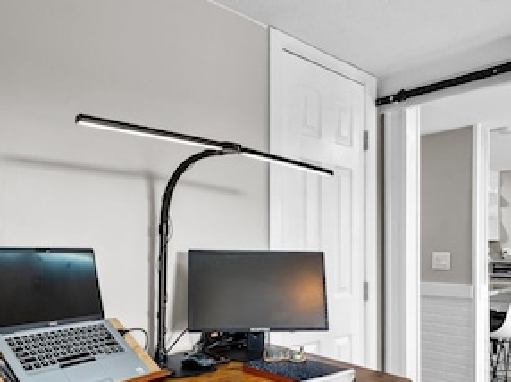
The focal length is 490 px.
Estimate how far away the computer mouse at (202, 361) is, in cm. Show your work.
Opposite edges: (182, 359), (217, 365)
Physical size ~ 11.4 cm
Size in pixels = sqrt((217 - 182)**2 + (365 - 359)**2) = 36 px
Depth = focal length * physical size / size in pixels = 490 * 11.4 / 36 = 155.2 cm
